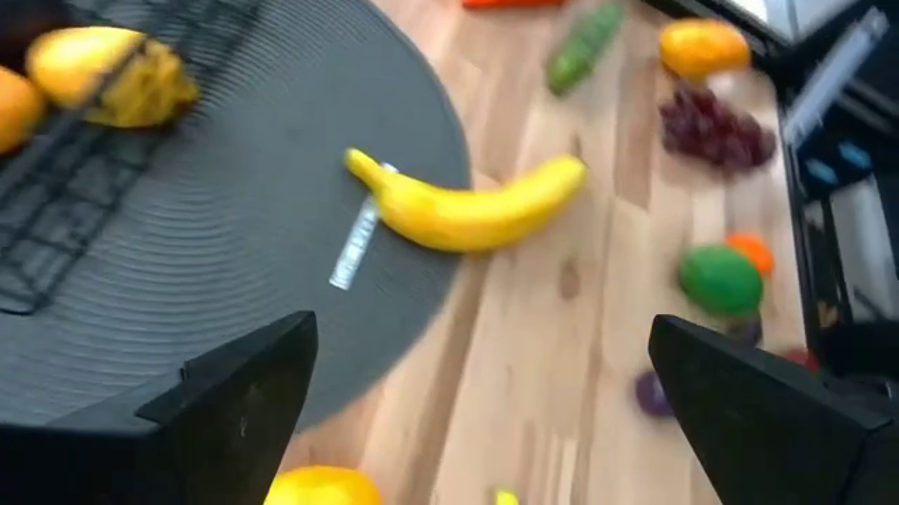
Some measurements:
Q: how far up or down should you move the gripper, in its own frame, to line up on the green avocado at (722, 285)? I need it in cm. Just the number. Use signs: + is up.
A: -8.5
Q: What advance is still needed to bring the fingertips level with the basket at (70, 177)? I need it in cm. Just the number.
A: 14.6
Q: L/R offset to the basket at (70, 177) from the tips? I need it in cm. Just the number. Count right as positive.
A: -21.7
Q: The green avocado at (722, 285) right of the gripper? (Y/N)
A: Y.
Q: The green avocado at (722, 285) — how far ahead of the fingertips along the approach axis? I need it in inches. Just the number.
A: 8.9
